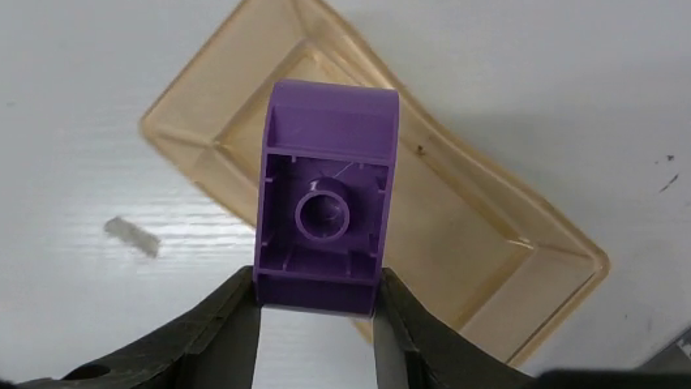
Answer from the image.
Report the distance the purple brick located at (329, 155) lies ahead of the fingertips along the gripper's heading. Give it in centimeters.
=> 0.5
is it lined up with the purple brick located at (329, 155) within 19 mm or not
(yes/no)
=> no
